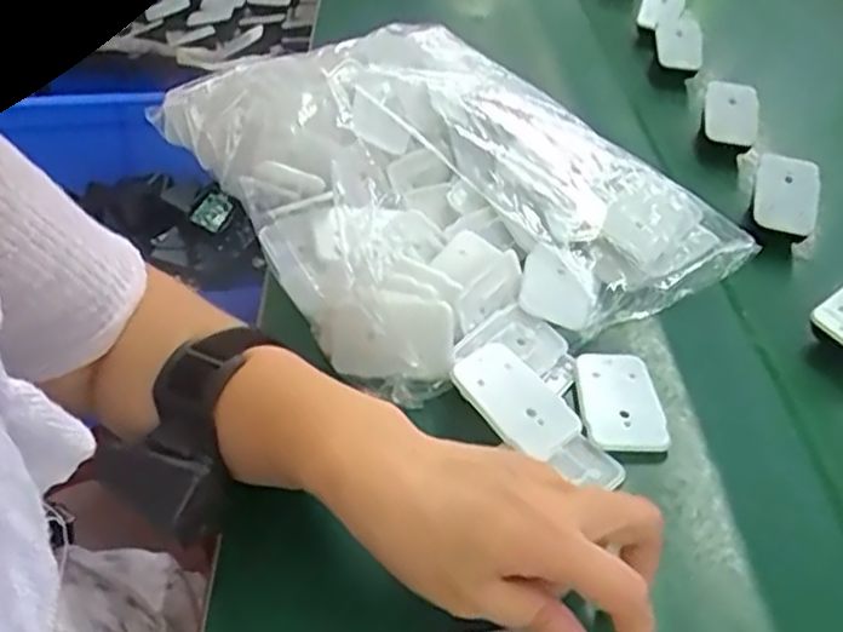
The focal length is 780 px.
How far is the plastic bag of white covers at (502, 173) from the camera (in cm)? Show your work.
Edge pixels: (150, 112), (755, 250)
Physical span ≈ 43.1 cm
Span in pixels = √((755 - 150)² + (250 - 112)²) = 621 px
Depth = focal length · physical span / span in pixels = 780 · 43.1 / 621 = 54.1 cm
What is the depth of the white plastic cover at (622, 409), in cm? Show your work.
Edge pixels: (622, 354), (622, 452)
Physical span ≈ 5.4 cm
Span in pixels = 452 - 354 = 98 px
Depth = focal length · physical span / span in pixels = 780 · 5.4 / 98 = 43.0 cm
